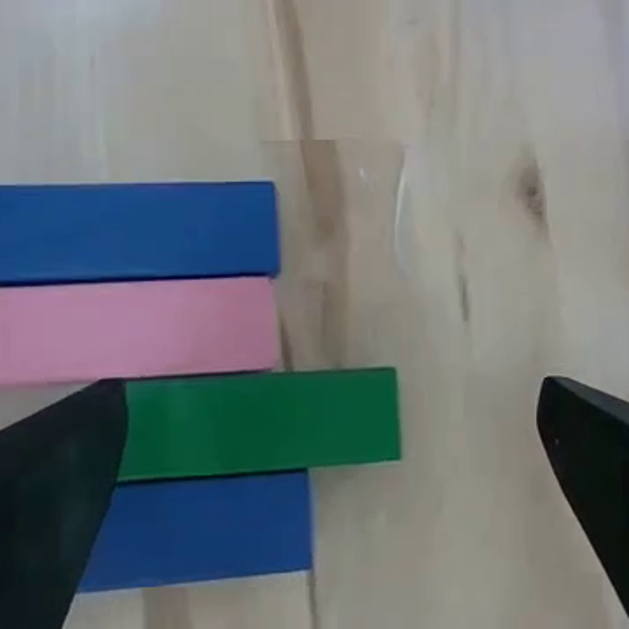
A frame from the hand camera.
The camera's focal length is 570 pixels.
<question>Is the blue block at (98,233) lost if only the right half of the frame is kept?</question>
<answer>Yes</answer>
<question>If the gripper must move toward the blue block at (98,233), should it shift right or left in this view?</question>
<answer>Left</answer>
<question>One statement says the pink bar is right of the image centre; another says it is left. Which should be rejected, the first or the second?</question>
<answer>The first</answer>
<question>If you scanned the image starting at its left edge, which would you reach last, the green block at (250,421) or the pink bar?</question>
<answer>The green block</answer>
